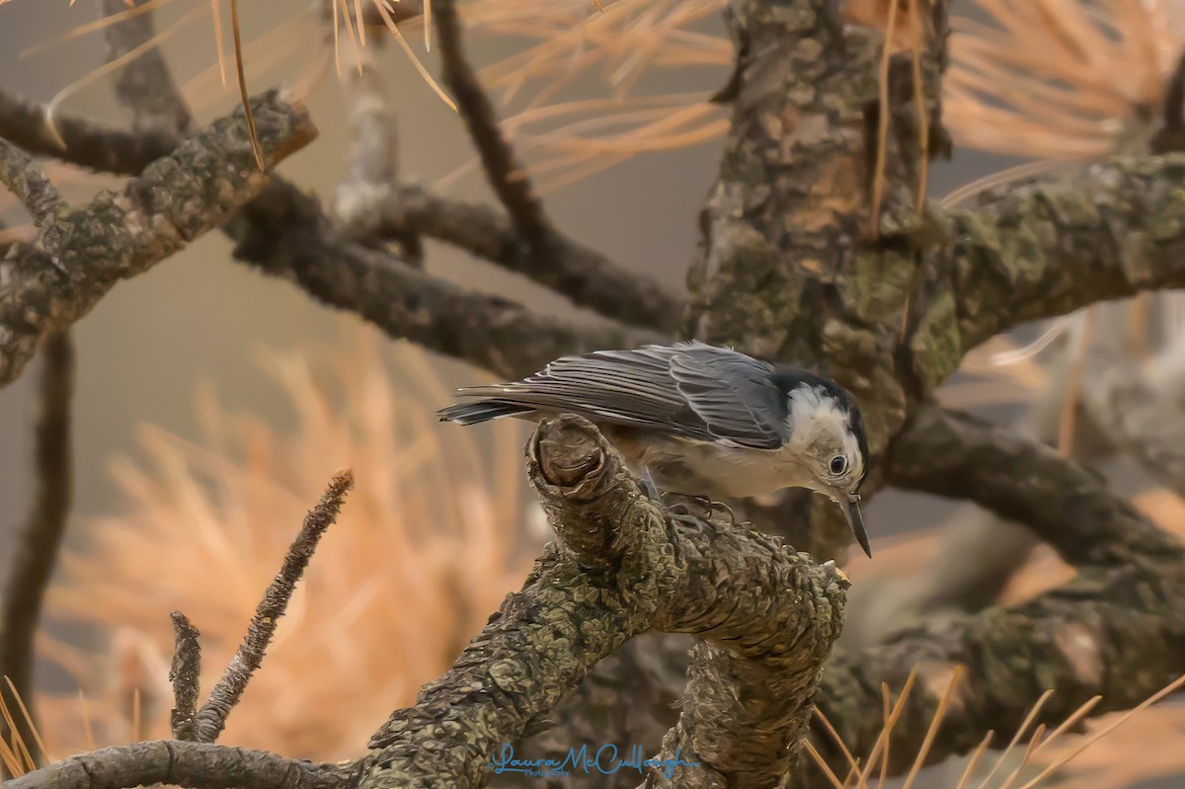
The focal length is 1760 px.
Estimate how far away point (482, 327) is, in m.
0.692
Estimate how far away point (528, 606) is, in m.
0.412
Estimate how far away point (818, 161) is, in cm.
61.8
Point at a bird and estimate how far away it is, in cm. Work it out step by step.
Location: (700, 419)
Edges: (458, 390), (867, 454)
Size in pixels = sqrt((867 - 458)^2 + (454 - 390)^2) = 414 px
Real size ≈ 13.2 cm
Depth = focal length * real size / size in pixels = 1760 * 13.2 / 414 = 56.1 cm
